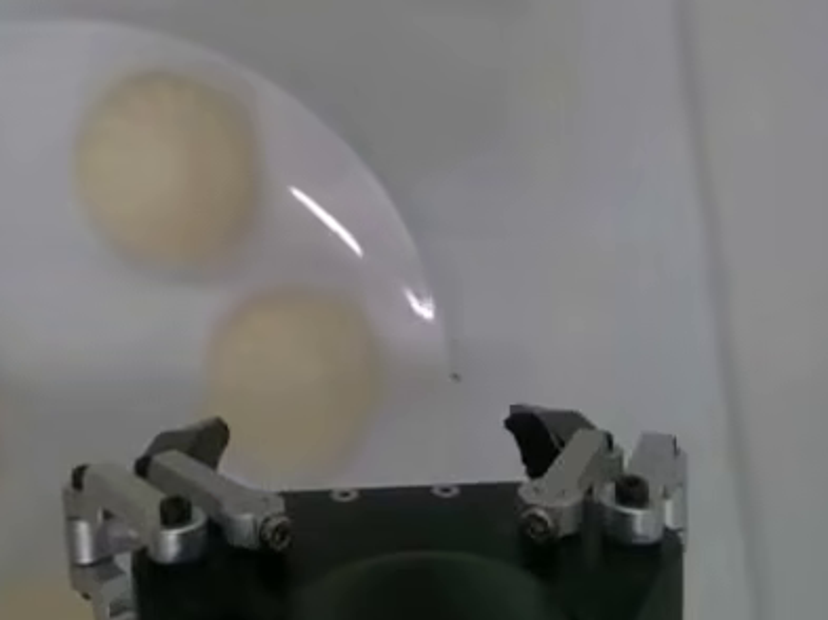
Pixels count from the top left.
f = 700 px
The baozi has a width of 3.3 inches.
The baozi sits 13.0 inches from the camera.
